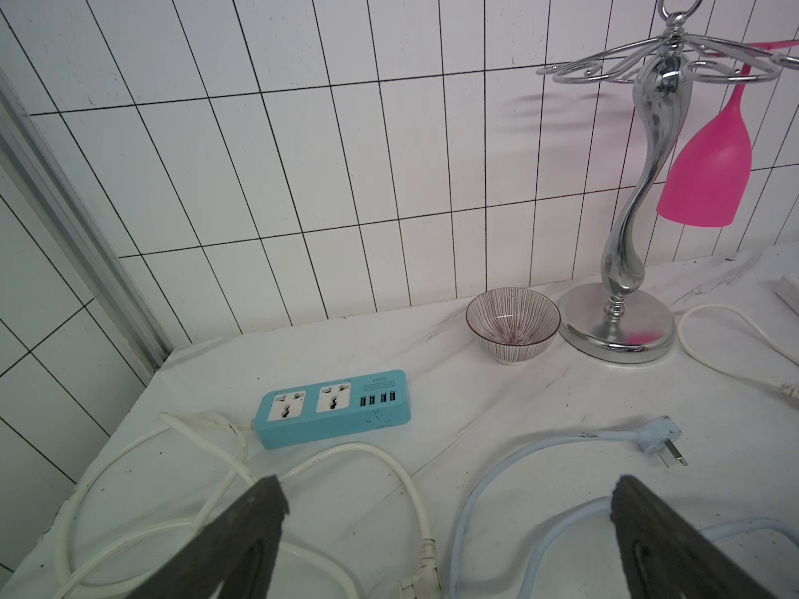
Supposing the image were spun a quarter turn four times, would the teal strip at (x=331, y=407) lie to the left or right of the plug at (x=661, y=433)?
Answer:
left
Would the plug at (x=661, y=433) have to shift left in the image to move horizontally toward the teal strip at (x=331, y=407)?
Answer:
yes
